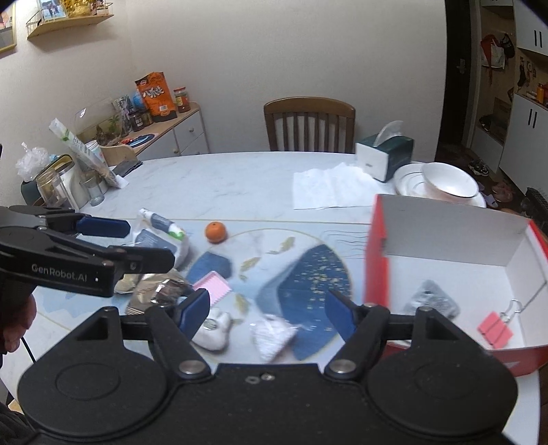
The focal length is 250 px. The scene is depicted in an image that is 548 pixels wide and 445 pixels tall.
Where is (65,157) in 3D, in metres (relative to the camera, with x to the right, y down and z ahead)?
(-0.651, -0.246, 0.603)

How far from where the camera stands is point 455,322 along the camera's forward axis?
10.23 inches

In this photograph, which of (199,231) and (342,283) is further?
(199,231)

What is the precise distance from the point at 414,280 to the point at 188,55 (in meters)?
1.370

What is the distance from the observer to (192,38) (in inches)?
38.17

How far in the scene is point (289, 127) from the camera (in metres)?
1.231

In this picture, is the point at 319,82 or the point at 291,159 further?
the point at 319,82

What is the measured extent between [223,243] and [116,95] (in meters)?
1.125

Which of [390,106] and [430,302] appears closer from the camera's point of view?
[430,302]

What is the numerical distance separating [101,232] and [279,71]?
117.4 centimetres

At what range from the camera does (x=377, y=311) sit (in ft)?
0.288

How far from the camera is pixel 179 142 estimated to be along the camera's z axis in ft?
3.550

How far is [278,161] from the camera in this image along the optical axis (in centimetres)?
64.5

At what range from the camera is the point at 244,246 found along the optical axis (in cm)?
42.0

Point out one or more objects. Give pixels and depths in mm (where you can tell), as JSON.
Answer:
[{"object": "red box", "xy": [376, 260]}, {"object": "grey blister pack", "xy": [431, 300], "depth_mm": 284}, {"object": "pink binder clip", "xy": [493, 330]}, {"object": "crumpled white packet", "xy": [272, 337], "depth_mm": 267}, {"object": "paper towel", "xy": [328, 188], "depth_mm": 518}, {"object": "tissue box", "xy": [385, 157], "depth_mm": 483}]

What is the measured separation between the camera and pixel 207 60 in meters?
1.053

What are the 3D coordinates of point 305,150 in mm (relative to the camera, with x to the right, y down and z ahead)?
(195, -443, 1286)

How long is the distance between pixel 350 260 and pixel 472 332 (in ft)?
0.716
